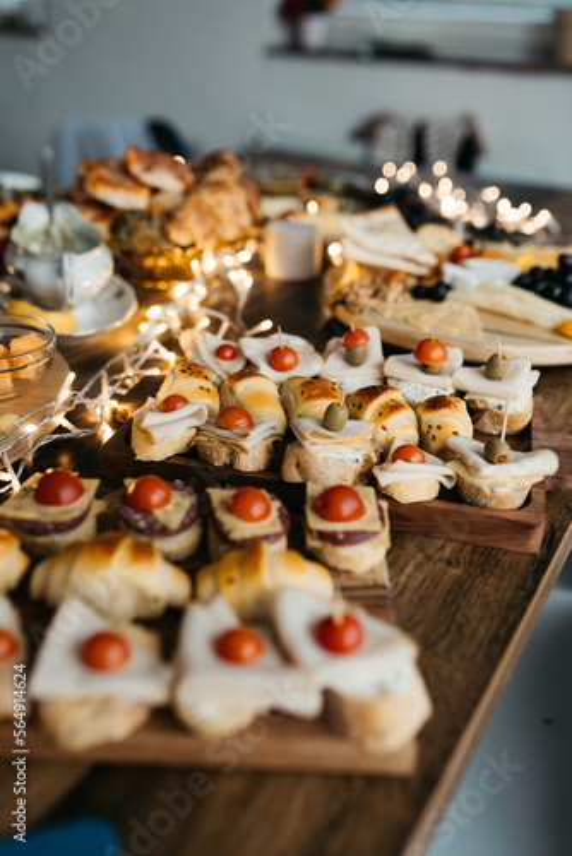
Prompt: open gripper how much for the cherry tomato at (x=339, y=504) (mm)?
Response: 28 mm

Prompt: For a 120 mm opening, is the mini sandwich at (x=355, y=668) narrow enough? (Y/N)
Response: Y

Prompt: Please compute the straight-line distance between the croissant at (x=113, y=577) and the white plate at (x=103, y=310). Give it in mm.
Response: 469 mm

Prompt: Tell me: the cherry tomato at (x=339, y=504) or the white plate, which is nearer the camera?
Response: the cherry tomato

